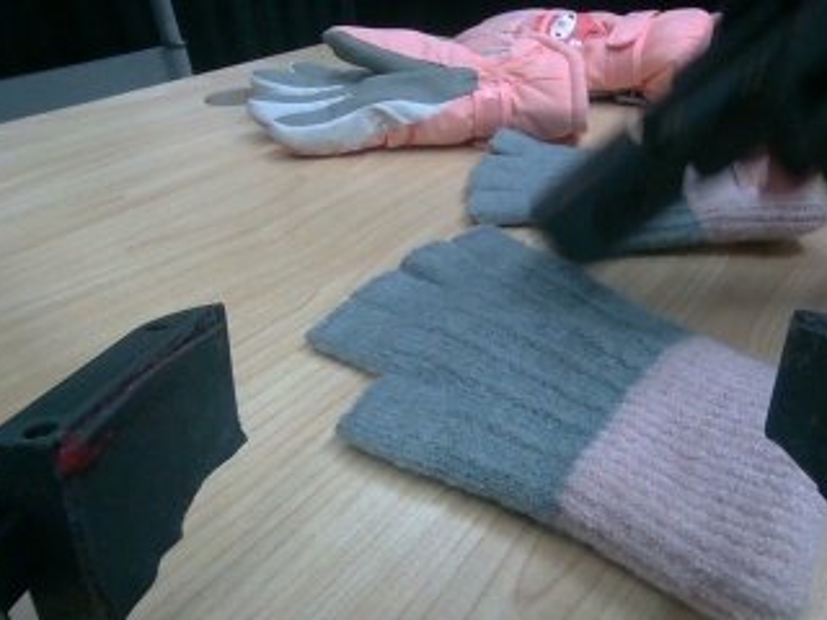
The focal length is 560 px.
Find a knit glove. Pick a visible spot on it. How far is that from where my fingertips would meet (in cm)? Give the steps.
Where the fingertips would meet: pixel (497, 347), depth ≈ 11.4 cm
Knit glove: pixel (546, 399), depth ≈ 16.1 cm
Ahead = object depth − fingertip depth = 16.1 − 11.4 = 4.7 cm
Right of the fingertips ≈ 1.8 cm
Down from the fingertips ≈ 1.8 cm
Total distance = √(ahead² + right² + down²) = √(4.7² + 1.8² + 1.8²) = 5.3 cm
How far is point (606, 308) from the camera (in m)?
0.195
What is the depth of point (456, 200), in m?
0.287
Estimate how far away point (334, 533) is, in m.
0.140
